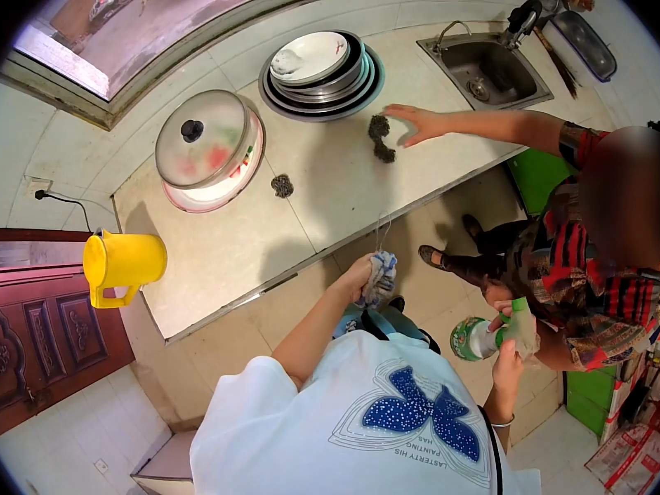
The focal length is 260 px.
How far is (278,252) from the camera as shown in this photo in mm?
652

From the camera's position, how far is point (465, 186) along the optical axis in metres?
1.356

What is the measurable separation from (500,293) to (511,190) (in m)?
1.151

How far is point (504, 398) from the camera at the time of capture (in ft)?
0.839

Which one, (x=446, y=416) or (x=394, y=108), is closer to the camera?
(x=446, y=416)

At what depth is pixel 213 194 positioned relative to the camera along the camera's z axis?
0.674 metres

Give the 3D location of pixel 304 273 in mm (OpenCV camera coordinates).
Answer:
(-147, 150, 1441)

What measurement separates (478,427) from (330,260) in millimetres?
1240

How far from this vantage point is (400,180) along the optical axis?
632mm

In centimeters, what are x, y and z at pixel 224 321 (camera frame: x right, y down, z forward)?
(-66.8, 45.7, 145.9)

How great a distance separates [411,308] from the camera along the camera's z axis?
1378mm

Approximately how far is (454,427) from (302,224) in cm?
55.4

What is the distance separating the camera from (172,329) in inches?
26.32

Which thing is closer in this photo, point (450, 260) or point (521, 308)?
point (521, 308)

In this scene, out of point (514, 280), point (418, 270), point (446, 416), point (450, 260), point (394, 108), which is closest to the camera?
point (446, 416)

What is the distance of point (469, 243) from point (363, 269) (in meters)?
1.088

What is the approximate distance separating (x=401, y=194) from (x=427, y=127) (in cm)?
19.3

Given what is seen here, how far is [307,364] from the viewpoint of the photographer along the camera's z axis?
38.7cm

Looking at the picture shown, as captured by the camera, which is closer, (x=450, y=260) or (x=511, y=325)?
(x=511, y=325)

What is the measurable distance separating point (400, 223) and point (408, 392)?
1.231m

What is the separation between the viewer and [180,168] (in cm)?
66.4

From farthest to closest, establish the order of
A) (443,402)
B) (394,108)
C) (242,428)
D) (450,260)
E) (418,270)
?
(418,270), (450,260), (394,108), (443,402), (242,428)

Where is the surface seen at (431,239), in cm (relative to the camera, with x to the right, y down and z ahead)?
(57.4, -5.2, 137.1)
